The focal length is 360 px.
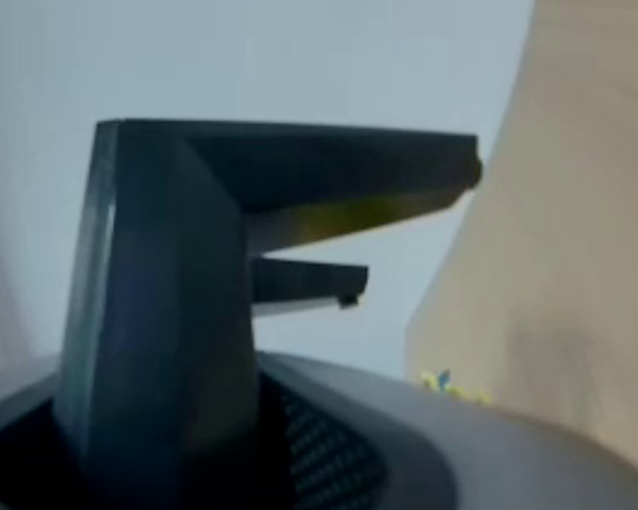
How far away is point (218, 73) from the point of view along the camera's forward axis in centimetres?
67.5

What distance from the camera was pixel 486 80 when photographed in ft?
2.10

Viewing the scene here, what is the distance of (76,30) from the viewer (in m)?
0.62

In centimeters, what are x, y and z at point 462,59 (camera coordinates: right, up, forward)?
(27.8, 33.2, 62.3)

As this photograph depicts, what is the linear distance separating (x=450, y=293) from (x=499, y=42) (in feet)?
1.52

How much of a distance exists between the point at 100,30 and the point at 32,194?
636 millimetres

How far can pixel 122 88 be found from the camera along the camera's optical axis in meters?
0.70

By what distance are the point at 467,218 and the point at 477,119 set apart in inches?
7.51

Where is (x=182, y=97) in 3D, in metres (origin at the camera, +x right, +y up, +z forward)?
(-0.285, 0.346, 0.711)

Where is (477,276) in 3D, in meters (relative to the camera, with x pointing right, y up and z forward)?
(0.273, -0.041, 0.662)

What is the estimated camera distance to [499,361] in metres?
0.52

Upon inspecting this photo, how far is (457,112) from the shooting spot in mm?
680

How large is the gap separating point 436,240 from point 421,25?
0.43 metres

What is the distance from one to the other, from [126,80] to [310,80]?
430 mm

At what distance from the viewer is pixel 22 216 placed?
981 millimetres

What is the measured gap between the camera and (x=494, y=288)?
0.59m

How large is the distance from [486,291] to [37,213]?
1.25 m

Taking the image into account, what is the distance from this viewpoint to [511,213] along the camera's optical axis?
589 millimetres
